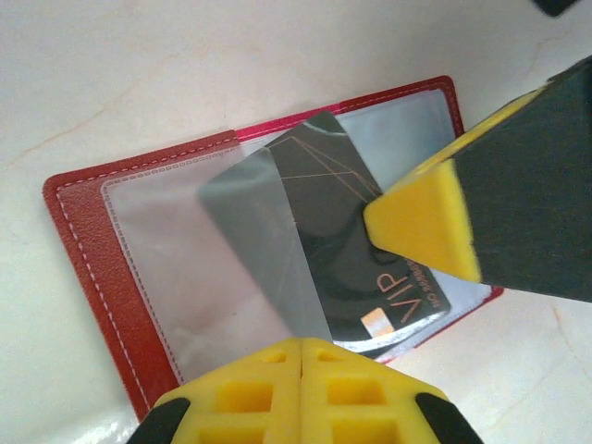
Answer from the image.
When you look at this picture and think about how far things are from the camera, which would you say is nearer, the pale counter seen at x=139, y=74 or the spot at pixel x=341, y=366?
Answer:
spot at pixel x=341, y=366
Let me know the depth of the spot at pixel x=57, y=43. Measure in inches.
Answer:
4.0
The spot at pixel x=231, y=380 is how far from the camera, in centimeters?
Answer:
7.1
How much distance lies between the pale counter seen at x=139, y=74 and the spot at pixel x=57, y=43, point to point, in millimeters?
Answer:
22
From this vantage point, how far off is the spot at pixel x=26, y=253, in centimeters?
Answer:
9.9
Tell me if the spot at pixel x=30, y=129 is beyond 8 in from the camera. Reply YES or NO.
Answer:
NO.
